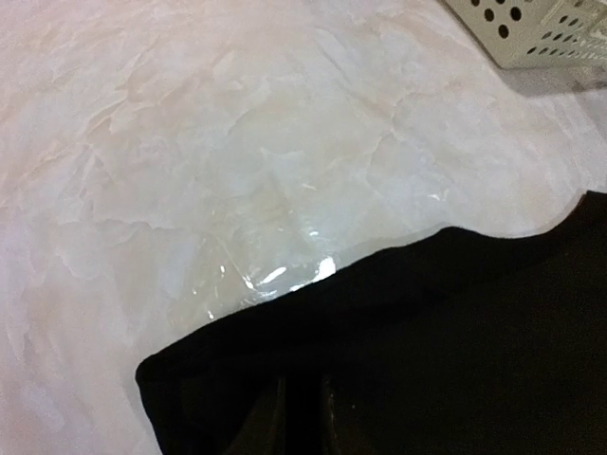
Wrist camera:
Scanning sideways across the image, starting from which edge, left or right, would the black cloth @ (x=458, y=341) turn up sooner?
Right
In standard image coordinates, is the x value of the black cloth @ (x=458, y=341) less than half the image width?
No
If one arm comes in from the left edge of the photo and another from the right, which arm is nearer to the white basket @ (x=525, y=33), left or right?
Right
